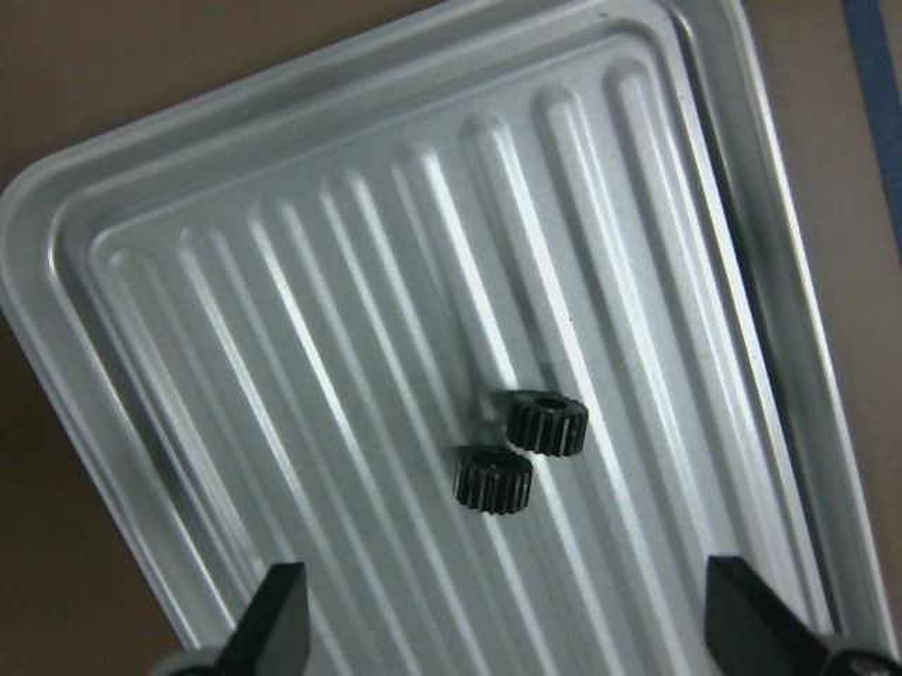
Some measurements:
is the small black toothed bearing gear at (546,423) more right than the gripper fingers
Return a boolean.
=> true
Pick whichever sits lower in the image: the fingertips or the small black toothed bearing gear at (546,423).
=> The fingertips are lower in the image.
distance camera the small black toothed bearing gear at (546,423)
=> Close to 17.5 centimetres.
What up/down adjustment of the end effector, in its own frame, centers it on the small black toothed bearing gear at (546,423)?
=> It's 3.3 centimetres up in the gripper's frame.
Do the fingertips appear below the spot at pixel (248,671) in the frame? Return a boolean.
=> False.
